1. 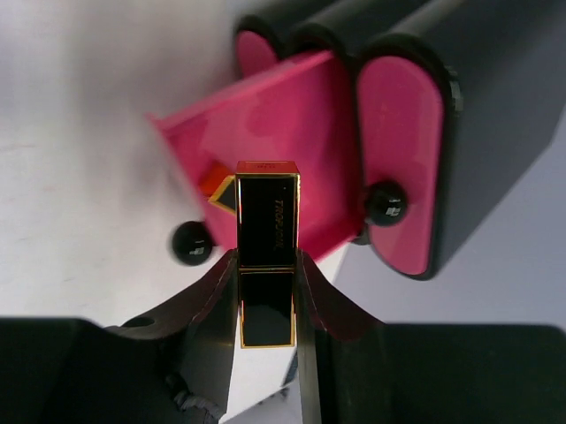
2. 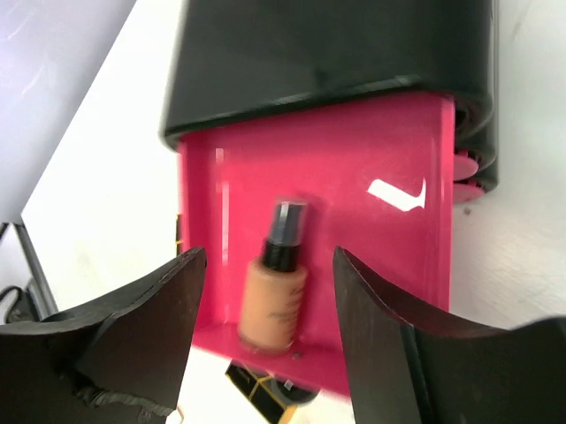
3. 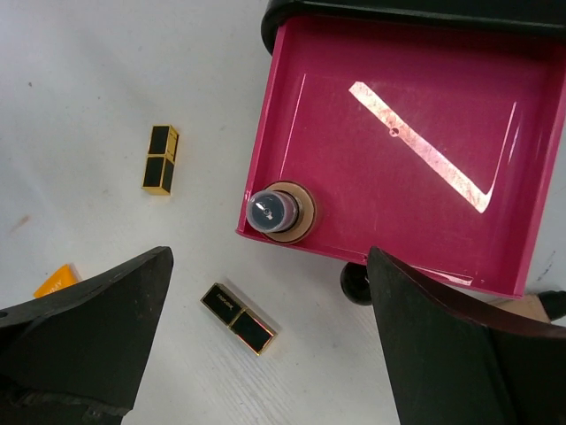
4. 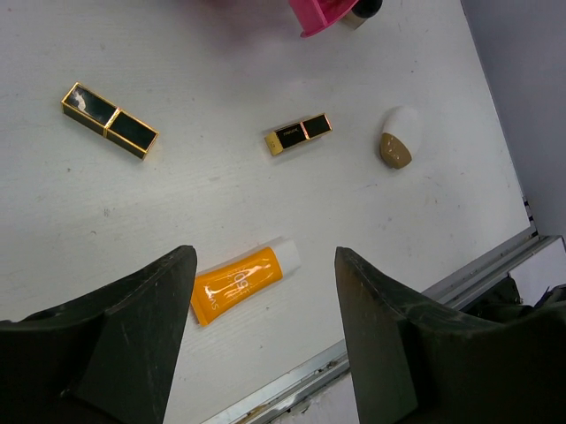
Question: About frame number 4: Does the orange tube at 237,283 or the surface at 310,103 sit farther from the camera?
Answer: The surface at 310,103.

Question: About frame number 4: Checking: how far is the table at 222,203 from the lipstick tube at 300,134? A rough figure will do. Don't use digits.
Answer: Four inches.

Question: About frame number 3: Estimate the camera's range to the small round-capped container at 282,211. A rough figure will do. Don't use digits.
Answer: Six inches.

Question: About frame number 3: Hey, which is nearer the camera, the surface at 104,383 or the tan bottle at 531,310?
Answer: The surface at 104,383.

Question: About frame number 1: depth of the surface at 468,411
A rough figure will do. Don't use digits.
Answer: One inch.

